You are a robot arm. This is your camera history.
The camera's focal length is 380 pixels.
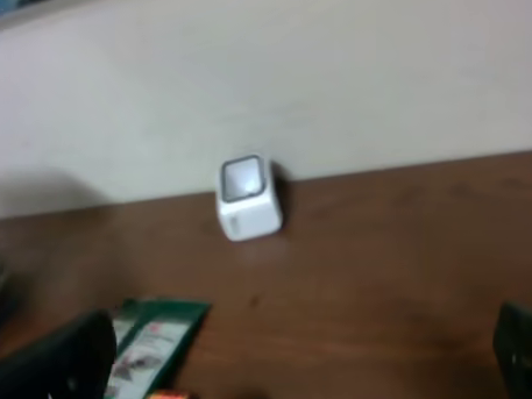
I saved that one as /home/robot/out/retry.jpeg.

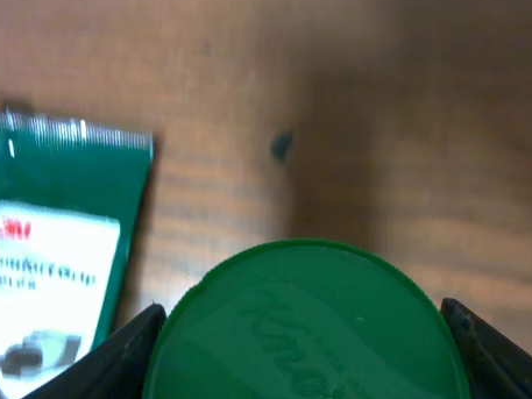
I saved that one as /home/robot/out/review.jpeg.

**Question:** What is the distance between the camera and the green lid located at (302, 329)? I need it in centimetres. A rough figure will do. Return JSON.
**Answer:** {"value_cm": 8}

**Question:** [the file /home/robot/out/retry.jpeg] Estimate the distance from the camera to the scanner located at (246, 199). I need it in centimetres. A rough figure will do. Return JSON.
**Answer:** {"value_cm": 58}

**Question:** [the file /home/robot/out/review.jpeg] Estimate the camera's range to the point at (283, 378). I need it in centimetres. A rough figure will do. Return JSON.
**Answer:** {"value_cm": 7}

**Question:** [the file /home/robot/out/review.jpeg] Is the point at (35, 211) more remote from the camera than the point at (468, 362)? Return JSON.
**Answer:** {"value": true}

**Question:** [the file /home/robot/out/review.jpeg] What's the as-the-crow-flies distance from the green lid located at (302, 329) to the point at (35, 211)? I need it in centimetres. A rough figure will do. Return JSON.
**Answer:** {"value_cm": 16}

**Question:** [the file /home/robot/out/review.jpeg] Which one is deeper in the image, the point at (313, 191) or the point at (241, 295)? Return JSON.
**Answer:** {"value": "point at (313, 191)"}

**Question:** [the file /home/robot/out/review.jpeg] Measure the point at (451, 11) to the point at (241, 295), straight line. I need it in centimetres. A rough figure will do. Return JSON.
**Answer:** {"value_cm": 19}

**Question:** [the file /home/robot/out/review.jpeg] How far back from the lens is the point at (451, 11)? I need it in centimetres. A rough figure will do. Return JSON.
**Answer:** {"value_cm": 19}

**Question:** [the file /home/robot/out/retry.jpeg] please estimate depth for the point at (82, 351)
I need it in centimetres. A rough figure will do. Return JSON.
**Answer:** {"value_cm": 9}

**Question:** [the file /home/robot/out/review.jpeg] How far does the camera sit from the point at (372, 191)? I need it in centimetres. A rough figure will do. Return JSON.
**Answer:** {"value_cm": 19}

